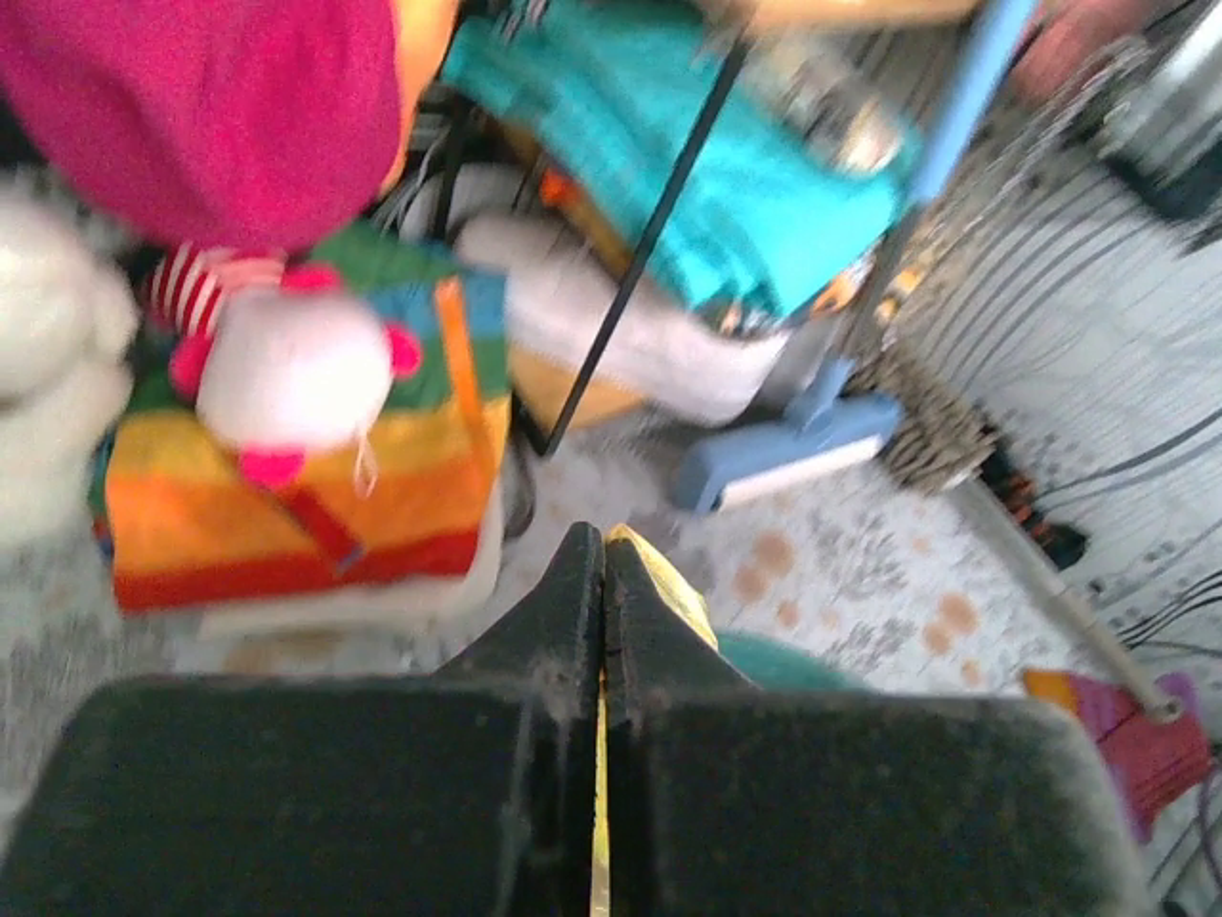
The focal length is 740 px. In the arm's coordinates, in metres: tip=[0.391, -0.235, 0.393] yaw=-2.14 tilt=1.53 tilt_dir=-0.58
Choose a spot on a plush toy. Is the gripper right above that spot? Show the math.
Plush toy: at (69, 316)
Where the gripper would land: (407, 825)
Offset right in the image: about -0.218 m
Offset up in the image: about 0.199 m
Image right, in the arm's axes = (cos(yaw), sin(yaw)) = (cos(-2.14), sin(-2.14)) = (-0.539, -0.842)
Image up, in the arm's axes = (-sin(yaw), cos(yaw)) = (0.842, -0.539)
Move = offset right * image right + offset up * image up = -0.218 * (-0.539, -0.842) + 0.199 * (0.842, -0.539) = (0.285, 0.076) m
New position = tip + move = (0.391, -0.235) + (0.285, 0.076) = (0.676, -0.159) m
Length of the move = sqrt(0.285^2 + 0.076^2) = 0.295 m
Lined up (within 0.02 m)? 0.295 >= 0.02, so no
